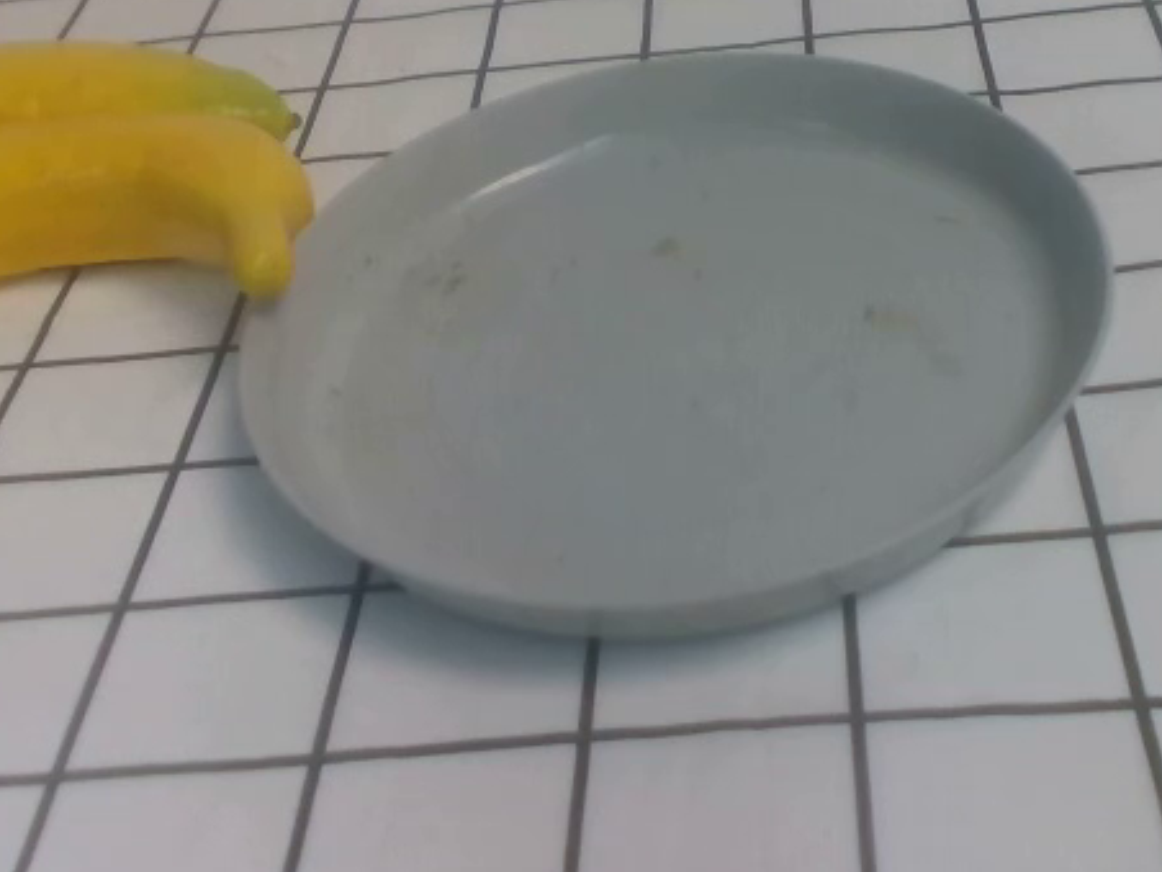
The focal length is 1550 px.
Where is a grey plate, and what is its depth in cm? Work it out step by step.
Pixel: (669, 327)
Edges: (241, 409), (1112, 285)
Size in the image = sqrt((1112 - 241)**2 + (409 - 285)**2) = 880 px
Physical size ~ 18.7 cm
Depth = focal length * physical size / size in the image = 1550 * 18.7 / 880 = 32.9 cm
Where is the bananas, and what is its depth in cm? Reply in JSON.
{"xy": [78, 163], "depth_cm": 38.6}
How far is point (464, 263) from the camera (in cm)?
38.9
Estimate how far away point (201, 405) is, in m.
0.365
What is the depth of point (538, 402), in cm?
34.7
